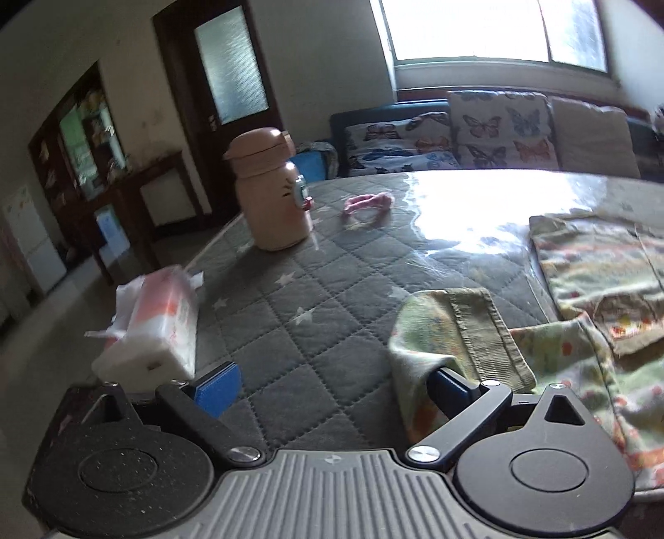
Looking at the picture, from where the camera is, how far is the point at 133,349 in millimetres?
211

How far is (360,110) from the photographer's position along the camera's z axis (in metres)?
1.64

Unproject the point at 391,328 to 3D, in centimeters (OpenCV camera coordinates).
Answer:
(4.8, 3.1, 25.5)

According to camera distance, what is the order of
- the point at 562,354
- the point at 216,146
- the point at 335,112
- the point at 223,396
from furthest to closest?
1. the point at 216,146
2. the point at 335,112
3. the point at 562,354
4. the point at 223,396

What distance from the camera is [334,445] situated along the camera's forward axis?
0.589 feet

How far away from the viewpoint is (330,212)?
1.545ft

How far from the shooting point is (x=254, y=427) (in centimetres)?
19.7

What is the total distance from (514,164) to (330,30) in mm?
1385

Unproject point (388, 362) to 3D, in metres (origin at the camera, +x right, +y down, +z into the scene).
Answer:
(0.041, 0.054, 0.226)

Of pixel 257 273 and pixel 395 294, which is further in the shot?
pixel 257 273

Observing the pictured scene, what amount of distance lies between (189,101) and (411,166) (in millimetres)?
1906

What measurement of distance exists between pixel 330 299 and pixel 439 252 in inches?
5.43

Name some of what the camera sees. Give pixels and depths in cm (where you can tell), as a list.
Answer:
- grey quilted table [316,299]: 30.4 cm
- pink flask [270,191]: 35.3 cm
- tissue pack [154,324]: 21.9 cm
- pink hair tie [367,203]

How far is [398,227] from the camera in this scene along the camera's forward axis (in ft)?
1.31

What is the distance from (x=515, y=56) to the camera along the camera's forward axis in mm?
1626

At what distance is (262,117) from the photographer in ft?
6.95

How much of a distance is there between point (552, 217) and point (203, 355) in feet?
1.55

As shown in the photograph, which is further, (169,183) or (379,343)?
(169,183)
